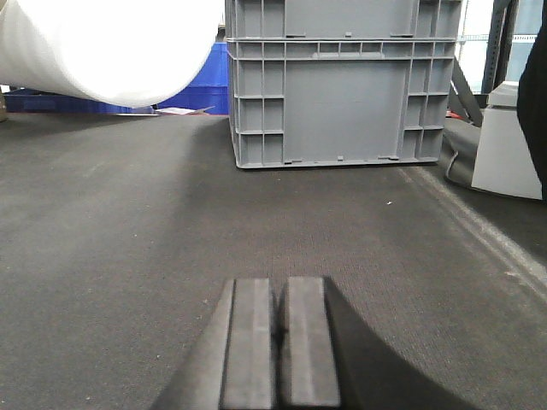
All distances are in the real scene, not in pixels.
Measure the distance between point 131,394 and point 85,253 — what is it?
23.9cm

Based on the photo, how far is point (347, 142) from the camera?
0.803 metres

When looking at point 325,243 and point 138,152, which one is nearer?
point 325,243

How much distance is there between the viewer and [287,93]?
76.1 centimetres

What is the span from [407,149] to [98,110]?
42.05 inches

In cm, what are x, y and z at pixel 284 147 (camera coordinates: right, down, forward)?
(1.9, -8.0, 78.7)

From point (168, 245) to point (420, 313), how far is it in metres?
0.294

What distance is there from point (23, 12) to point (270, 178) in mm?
796

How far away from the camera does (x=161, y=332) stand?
1.189 feet

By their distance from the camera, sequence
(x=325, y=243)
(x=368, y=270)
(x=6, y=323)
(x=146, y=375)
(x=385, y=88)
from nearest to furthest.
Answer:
1. (x=146, y=375)
2. (x=6, y=323)
3. (x=368, y=270)
4. (x=325, y=243)
5. (x=385, y=88)

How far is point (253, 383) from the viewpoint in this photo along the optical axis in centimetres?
7.2

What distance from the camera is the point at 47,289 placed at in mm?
424

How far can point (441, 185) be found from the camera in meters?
0.716

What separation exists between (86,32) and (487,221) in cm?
100.6

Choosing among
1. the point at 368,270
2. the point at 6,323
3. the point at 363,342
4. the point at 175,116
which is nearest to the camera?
the point at 363,342

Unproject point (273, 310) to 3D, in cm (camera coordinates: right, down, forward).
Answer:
(0.0, 4.4, 15.4)

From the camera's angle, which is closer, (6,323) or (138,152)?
(6,323)

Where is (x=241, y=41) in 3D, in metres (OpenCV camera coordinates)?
(-0.055, -0.252, 0.718)

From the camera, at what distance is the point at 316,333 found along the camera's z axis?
10.1 centimetres

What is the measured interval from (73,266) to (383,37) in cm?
60.8

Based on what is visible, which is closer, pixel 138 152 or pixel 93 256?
pixel 93 256

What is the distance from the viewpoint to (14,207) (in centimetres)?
62.8

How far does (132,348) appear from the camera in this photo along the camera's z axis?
0.345m
